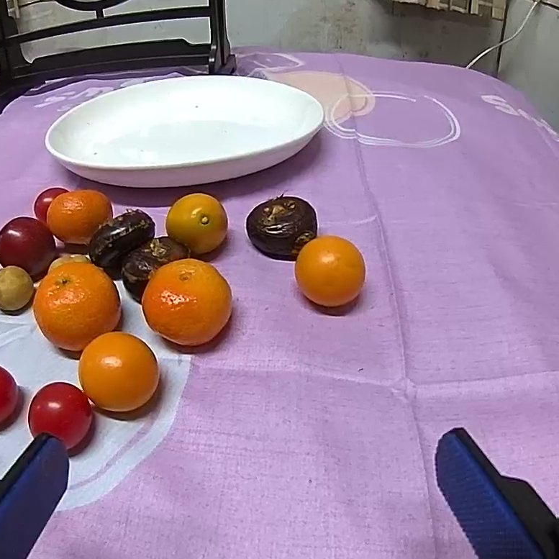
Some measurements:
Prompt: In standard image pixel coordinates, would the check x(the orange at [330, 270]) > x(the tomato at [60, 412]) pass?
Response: yes

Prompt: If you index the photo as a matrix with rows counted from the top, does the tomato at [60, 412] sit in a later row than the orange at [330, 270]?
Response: yes

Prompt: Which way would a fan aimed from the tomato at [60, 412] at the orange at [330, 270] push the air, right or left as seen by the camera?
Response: right

